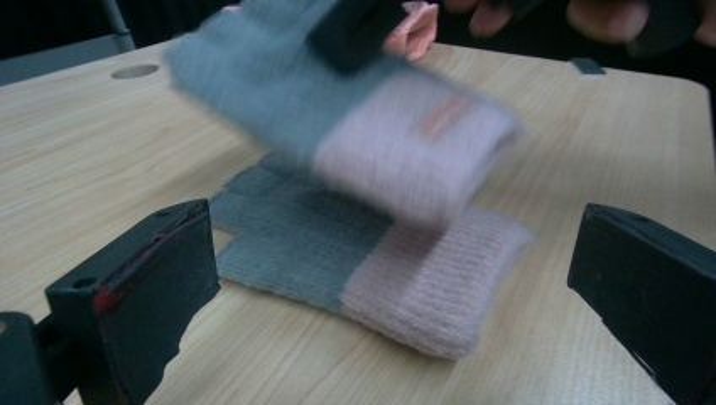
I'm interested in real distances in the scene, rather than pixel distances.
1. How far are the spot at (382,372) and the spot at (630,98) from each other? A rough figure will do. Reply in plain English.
Between the spot at (382,372) and the spot at (630,98), the distance is 32 cm.
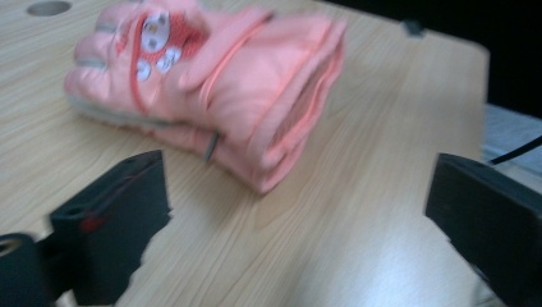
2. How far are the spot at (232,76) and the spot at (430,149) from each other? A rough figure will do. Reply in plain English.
Between the spot at (232,76) and the spot at (430,149), the distance is 18 cm.
